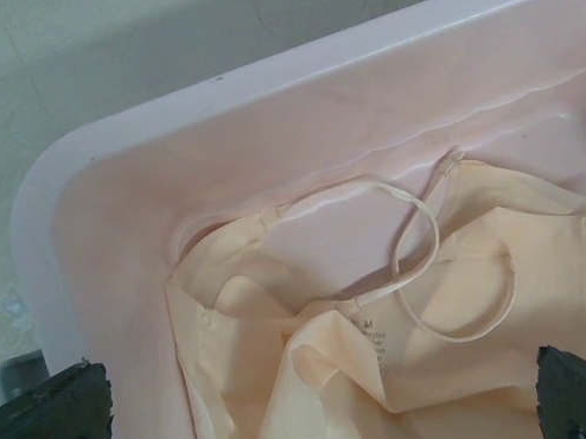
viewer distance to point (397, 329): 10.2in
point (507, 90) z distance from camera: 9.2in
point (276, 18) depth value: 11.6in
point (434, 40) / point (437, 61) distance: 0.7in
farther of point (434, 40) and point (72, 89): point (72, 89)
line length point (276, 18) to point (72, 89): 5.3in
